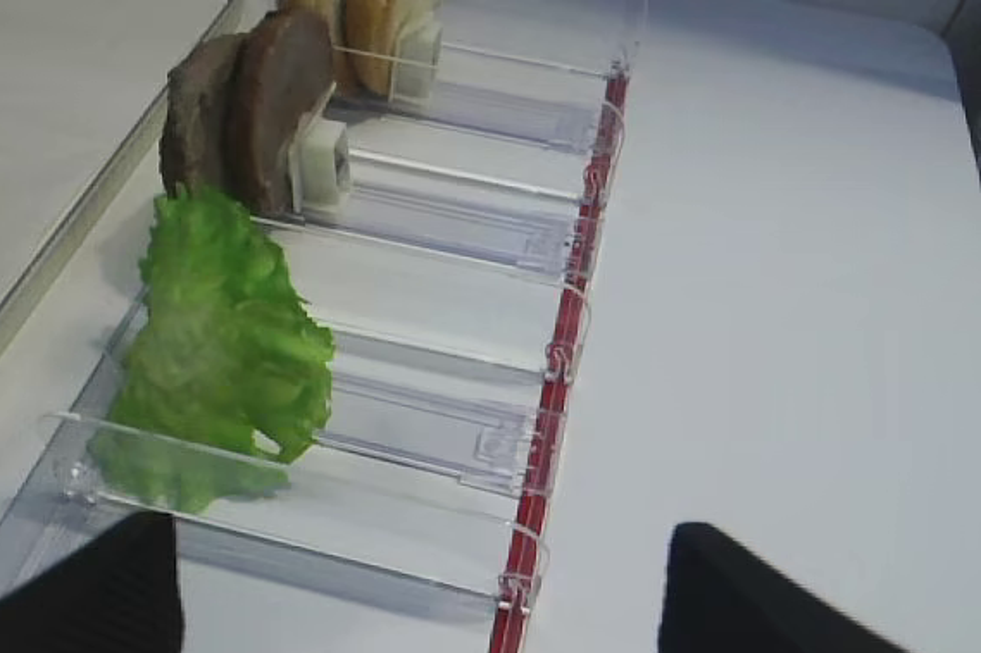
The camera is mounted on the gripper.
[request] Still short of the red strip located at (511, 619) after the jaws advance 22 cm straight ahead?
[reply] no
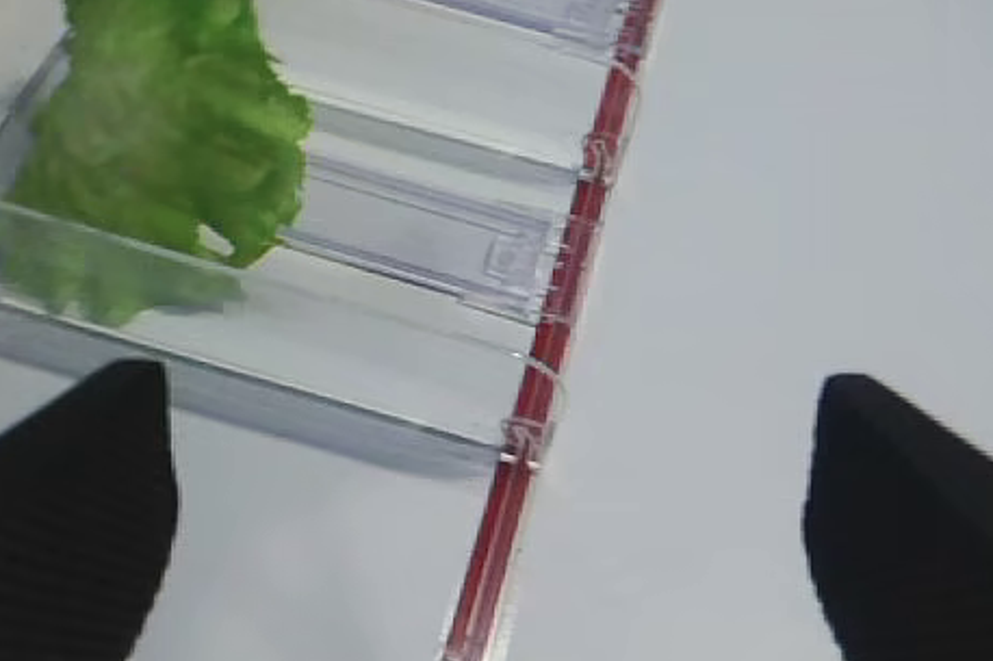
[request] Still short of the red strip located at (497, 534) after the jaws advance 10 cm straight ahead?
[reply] yes
